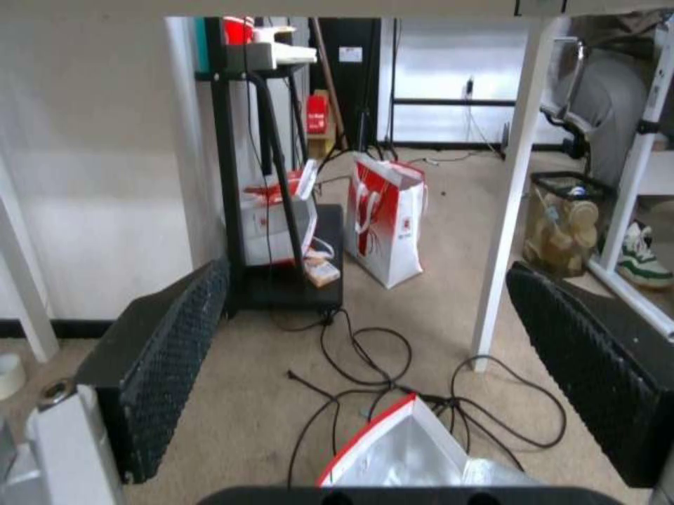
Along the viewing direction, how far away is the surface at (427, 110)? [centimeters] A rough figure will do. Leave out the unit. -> 274
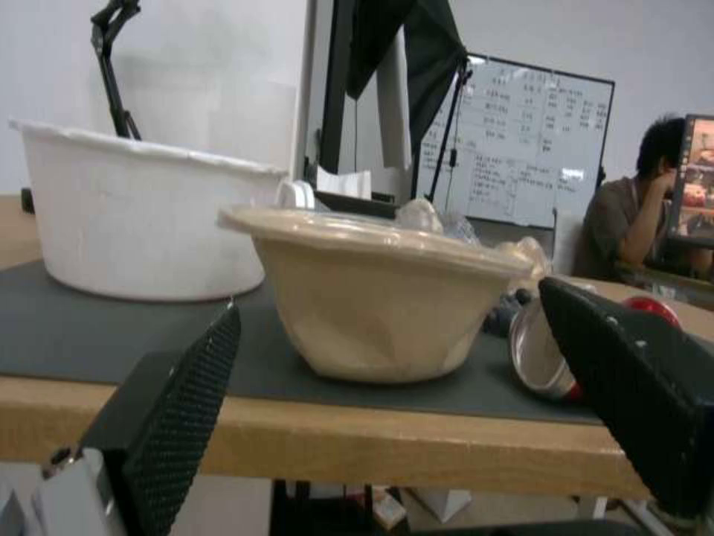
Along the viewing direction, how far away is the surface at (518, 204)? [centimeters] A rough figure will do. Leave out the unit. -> 268
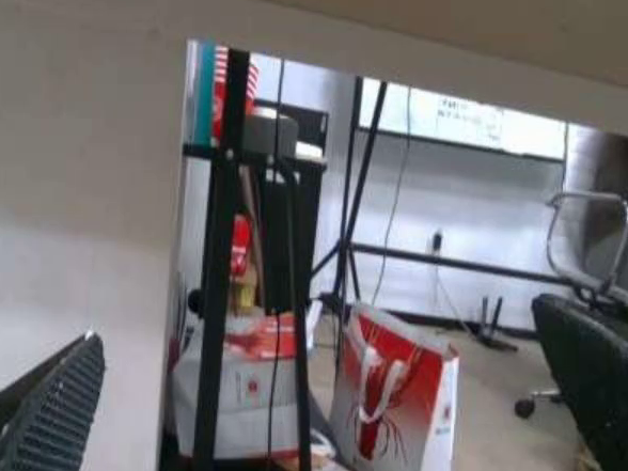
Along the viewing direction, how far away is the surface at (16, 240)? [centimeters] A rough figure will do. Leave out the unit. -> 73
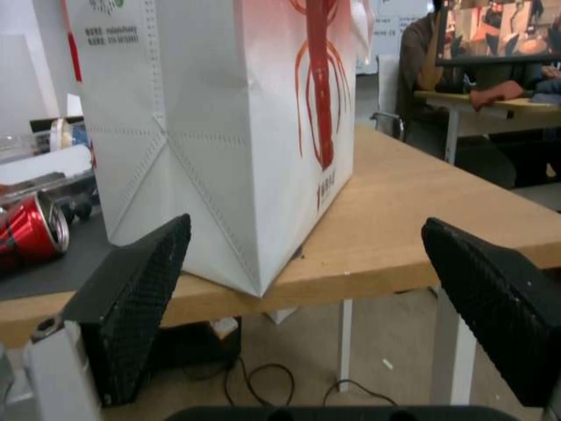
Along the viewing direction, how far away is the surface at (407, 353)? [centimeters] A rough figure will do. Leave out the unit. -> 113
